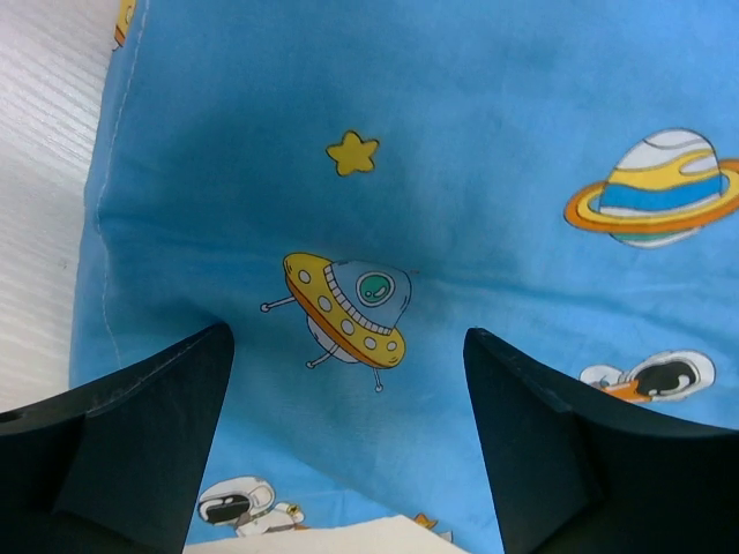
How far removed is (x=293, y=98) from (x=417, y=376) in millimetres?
116

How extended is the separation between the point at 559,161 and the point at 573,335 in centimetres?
7.4

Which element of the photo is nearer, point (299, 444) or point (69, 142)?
point (69, 142)

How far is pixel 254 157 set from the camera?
0.130m

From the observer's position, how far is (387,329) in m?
0.172

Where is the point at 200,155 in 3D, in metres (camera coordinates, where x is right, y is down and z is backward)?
(-0.046, -0.036, -0.127)

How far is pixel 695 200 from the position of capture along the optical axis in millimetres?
153

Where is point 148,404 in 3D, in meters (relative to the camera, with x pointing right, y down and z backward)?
(-0.044, 0.025, -0.092)

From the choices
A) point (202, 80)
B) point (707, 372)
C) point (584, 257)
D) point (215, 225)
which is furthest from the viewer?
point (707, 372)

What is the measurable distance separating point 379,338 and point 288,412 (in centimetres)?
5.2

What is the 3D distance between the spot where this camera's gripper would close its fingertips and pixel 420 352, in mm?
42

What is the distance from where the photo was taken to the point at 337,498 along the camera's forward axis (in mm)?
233

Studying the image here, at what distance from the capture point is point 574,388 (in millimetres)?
91

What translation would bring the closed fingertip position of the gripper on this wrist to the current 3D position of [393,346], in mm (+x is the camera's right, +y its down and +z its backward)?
(17, 8, -27)

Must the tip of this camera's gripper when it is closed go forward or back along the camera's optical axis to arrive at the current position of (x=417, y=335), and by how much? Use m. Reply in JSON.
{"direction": "forward", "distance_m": 0.026}

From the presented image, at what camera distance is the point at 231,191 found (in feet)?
0.438

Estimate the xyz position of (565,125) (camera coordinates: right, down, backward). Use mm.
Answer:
(62, -49, -138)

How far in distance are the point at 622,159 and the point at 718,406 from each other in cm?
14.0

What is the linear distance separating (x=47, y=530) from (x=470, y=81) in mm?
137

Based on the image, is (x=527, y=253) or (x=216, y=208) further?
(x=527, y=253)

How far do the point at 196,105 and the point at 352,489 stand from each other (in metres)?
0.192

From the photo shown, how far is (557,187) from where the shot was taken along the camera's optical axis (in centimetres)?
14.8

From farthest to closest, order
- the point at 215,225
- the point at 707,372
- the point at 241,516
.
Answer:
the point at 241,516, the point at 707,372, the point at 215,225

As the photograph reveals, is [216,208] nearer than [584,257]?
Yes

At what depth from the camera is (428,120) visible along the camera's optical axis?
0.433 ft

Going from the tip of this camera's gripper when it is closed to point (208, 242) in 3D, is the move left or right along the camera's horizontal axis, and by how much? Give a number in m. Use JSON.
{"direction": "left", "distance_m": 0.044}

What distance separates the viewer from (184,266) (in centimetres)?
14.6
